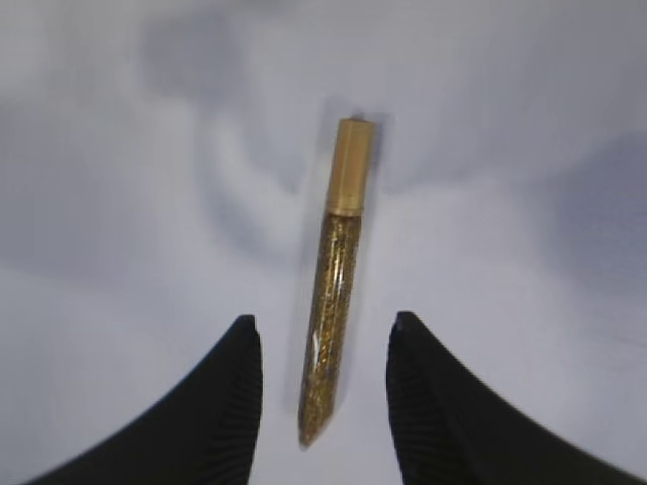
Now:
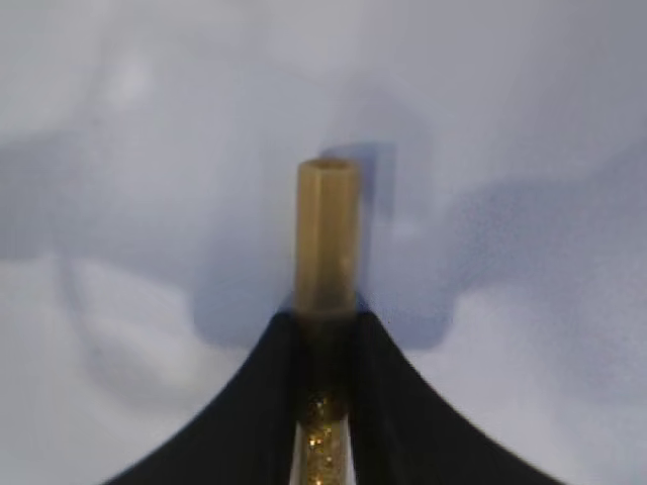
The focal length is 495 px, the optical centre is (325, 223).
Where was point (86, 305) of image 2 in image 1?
[218, 204]
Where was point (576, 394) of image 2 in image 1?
[519, 292]
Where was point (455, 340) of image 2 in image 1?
[443, 247]
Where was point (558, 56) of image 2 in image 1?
[514, 75]
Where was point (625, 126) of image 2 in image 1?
[552, 119]
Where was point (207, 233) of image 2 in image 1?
[299, 164]
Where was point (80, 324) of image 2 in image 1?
[212, 217]
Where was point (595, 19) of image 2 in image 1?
[536, 56]
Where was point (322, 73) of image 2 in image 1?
[379, 73]
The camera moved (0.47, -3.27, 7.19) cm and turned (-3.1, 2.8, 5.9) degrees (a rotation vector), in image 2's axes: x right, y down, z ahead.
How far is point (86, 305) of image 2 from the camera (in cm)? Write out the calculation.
Same point in image 1: (218, 204)
Lens distortion: small
Without the rotation = (218, 204) rotated by (3.1, -2.8, -5.9) degrees = (189, 189)
Parallax in y = 189 - 305 = -116 px
Pixels from centre = 189 - 223 = -34 px
Depth = (focal length * move down - pixels from centre * move ahead) / parallax = (495 * (-3.27) - (-34) * 7.19) / (-116) = (-1618.65 - (-244.46)) / (-116) = -1374.19 / (-116) = 11.8 cm
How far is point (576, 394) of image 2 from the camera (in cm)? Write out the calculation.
Same point in image 1: (519, 292)
Lens distortion: small
Without the rotation = (519, 292) rotated by (3.1, -2.8, -5.9) degrees = (495, 245)
Parallax in y = 245 - 394 = -149 px
Pixels from centre = 245 - 223 = 22 px
Depth = (focal length * move down - pixels from centre * move ahead) / parallax = (495 * (-3.27) - 22 * 7.19) / (-149) = (-1618.65 - 158.18) / (-149) = -1776.83 / (-149) = 11.9 cm
